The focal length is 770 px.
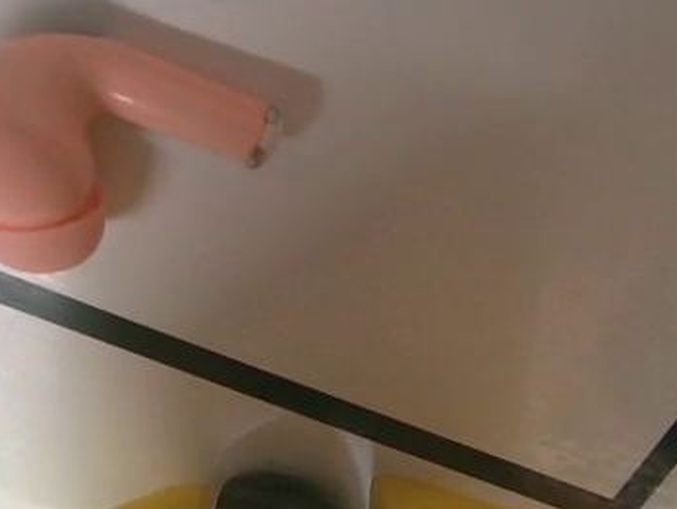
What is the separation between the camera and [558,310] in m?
0.085

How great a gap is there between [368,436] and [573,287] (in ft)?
0.095

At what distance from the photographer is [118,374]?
8.7cm

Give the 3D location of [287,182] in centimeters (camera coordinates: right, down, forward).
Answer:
(-0.5, -0.7, 7.7)

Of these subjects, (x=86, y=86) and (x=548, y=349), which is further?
(x=548, y=349)

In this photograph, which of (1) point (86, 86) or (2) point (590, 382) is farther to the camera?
(2) point (590, 382)

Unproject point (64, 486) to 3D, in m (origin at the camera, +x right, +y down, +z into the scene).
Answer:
(-0.034, 0.029, 0.094)

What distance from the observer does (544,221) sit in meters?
0.080

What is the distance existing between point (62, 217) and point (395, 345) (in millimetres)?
39

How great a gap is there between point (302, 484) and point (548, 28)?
59mm

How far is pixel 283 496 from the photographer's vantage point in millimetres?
90

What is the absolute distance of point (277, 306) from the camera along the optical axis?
0.083 meters

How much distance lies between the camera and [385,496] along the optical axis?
0.277ft

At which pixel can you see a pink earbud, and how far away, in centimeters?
[31,146], 6.2 centimeters

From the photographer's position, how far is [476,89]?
0.074 meters

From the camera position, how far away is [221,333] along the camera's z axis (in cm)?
8.5

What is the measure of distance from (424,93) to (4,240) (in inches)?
1.65
